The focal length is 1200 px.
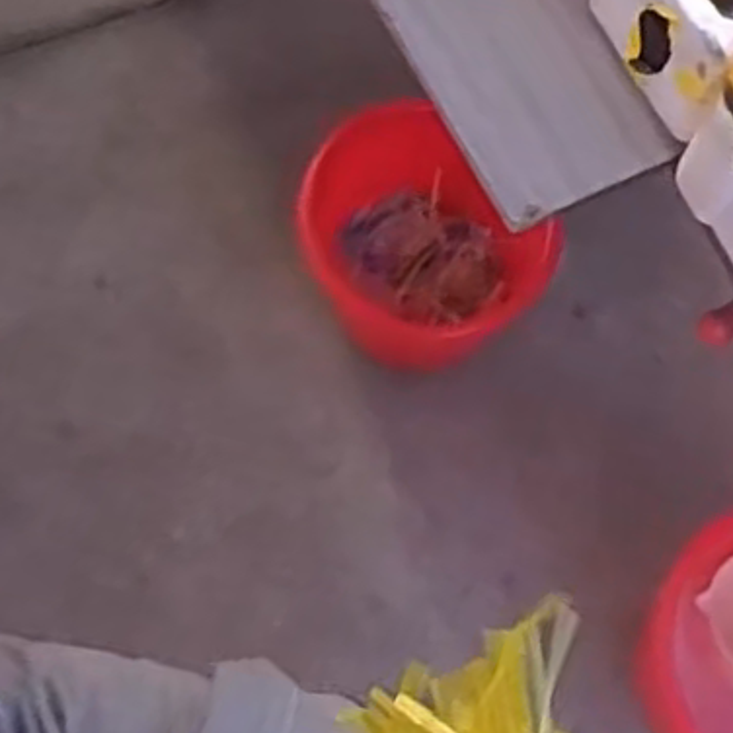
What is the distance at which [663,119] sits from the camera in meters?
0.908

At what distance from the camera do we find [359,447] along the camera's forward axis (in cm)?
151.9

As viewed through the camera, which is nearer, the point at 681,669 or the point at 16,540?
the point at 681,669

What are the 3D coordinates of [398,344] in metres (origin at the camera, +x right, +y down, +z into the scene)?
(0.040, -0.028, 1.473)

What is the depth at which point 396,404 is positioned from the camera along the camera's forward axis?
1508 millimetres

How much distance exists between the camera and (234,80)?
5.542ft

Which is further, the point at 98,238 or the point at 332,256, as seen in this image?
the point at 98,238

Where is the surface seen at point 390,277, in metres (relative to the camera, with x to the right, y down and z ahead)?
(0.032, -0.114, 1.531)

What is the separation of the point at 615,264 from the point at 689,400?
212mm

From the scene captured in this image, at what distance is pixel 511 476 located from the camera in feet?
5.124

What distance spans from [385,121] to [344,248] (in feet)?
0.568

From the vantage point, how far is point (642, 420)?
5.214 ft

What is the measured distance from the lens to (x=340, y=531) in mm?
1528

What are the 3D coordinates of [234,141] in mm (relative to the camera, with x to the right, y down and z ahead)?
(-183, -315, 1679)

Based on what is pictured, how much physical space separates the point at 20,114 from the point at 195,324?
397 mm

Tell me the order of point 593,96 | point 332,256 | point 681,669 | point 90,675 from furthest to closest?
point 332,256 > point 681,669 > point 593,96 > point 90,675

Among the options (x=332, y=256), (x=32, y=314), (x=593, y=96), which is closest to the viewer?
(x=593, y=96)

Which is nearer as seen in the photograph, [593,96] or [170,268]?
[593,96]

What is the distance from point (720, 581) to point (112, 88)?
1.051m

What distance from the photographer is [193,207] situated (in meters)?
1.669

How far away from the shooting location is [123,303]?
1.640 metres

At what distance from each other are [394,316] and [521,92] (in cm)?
56.3

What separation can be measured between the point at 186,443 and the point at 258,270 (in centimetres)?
25.4
